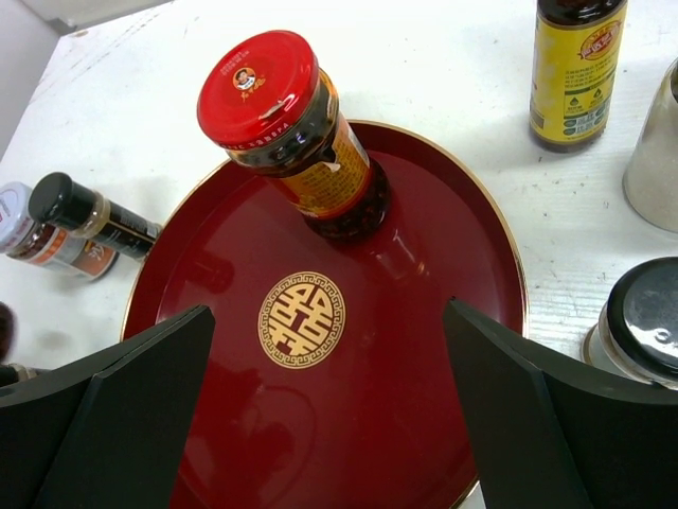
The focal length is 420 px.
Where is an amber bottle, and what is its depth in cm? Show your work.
Location: (577, 64)
Opposite edges: (533, 69), (614, 75)
Size in the image = √((614 − 533)² + (75 − 69)²) = 81 px
Physical size ≈ 4.0 cm
Distance = focal length × physical size / size in the image = 420 × 4.0 / 81 = 20.7 cm
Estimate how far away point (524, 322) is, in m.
0.222
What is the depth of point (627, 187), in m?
0.240
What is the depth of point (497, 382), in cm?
9.9
